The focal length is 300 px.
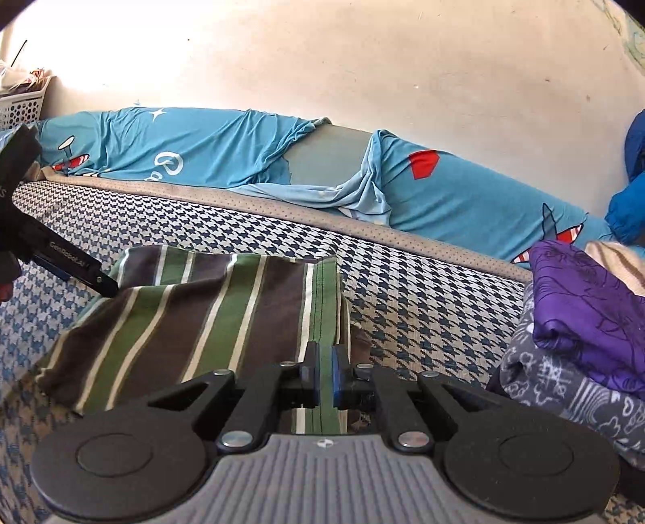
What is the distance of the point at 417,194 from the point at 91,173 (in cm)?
69.6

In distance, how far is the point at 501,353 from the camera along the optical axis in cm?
27.0

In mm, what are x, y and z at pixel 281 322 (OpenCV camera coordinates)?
(-32, 46, 229)

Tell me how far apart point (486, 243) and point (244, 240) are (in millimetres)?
413

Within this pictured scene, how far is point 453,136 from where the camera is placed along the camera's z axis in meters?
0.525

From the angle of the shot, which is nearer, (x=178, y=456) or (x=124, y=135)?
(x=178, y=456)

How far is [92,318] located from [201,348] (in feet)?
0.338

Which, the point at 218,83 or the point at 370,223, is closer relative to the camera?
the point at 370,223

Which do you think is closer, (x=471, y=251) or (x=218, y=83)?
(x=471, y=251)

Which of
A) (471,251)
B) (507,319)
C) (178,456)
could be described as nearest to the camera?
(178,456)

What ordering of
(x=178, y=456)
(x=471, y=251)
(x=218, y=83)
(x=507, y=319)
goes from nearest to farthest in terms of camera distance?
1. (x=178, y=456)
2. (x=507, y=319)
3. (x=471, y=251)
4. (x=218, y=83)

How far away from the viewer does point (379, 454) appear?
0.049 meters

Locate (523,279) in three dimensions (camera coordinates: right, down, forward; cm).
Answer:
(36.6, 2.7, 46.0)

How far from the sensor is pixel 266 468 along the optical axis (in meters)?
0.045

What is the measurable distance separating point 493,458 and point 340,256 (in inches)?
13.87

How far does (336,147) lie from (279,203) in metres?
0.139

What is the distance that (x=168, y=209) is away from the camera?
0.450m

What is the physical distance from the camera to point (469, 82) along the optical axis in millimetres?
481

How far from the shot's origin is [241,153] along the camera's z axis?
505 mm

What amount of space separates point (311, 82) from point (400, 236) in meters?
0.358

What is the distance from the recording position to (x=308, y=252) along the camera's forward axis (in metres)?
0.387

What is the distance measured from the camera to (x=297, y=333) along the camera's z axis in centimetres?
22.1

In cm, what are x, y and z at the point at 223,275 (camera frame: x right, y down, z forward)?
(-8.8, 1.2, 25.8)
